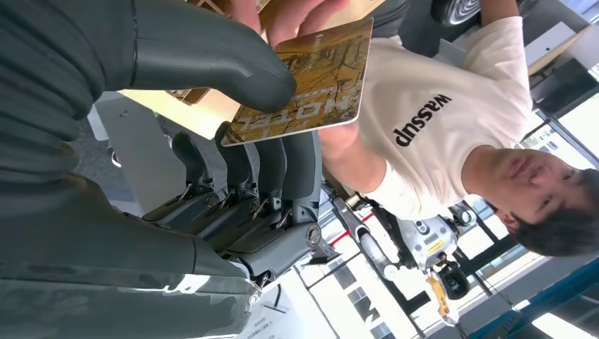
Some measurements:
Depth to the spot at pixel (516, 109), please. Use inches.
24.4 inches
